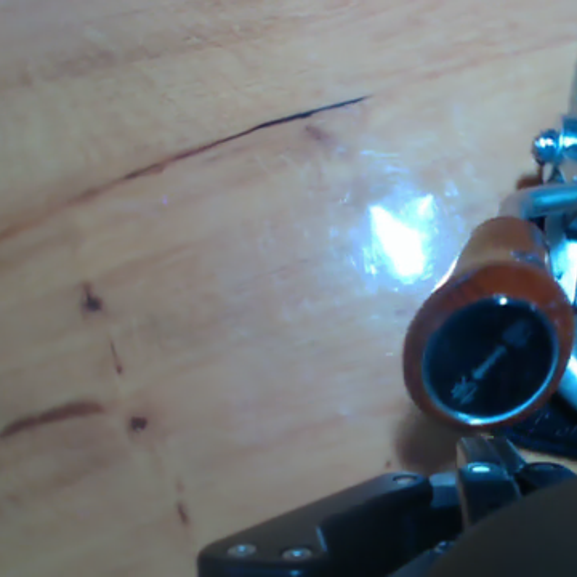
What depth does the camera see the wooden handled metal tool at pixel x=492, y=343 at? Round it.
Around 7 in.

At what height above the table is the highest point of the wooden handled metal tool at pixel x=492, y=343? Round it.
Its top is 9 in up.

